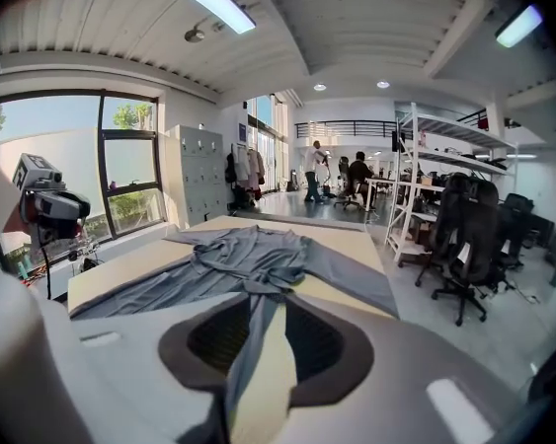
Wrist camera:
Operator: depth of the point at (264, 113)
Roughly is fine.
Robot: 4.90m.
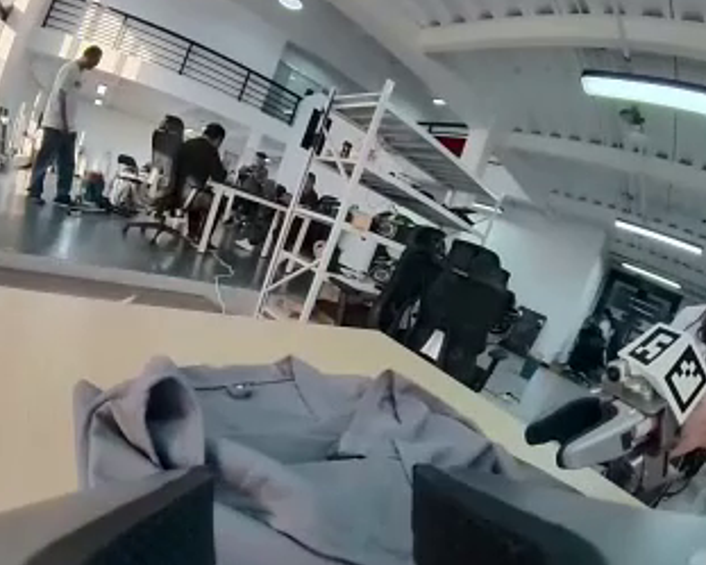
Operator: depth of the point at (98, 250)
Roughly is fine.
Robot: 2.13m.
